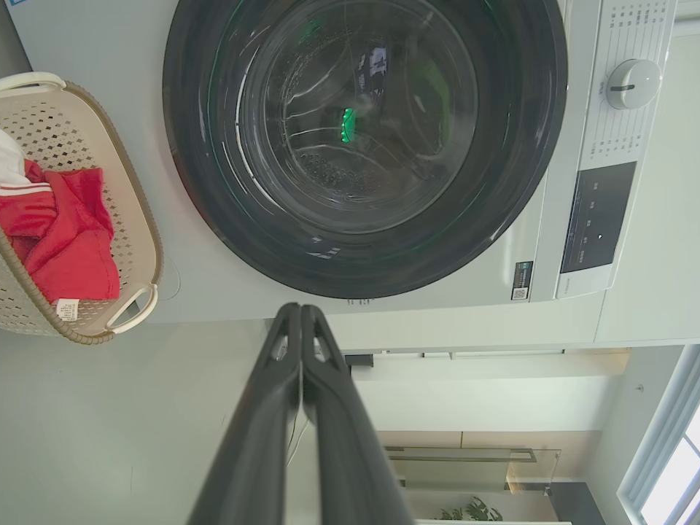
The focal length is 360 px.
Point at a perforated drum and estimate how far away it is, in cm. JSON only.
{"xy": [342, 176], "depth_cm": 49.0}
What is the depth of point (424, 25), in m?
0.39
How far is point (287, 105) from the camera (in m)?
0.45
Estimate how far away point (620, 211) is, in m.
0.50
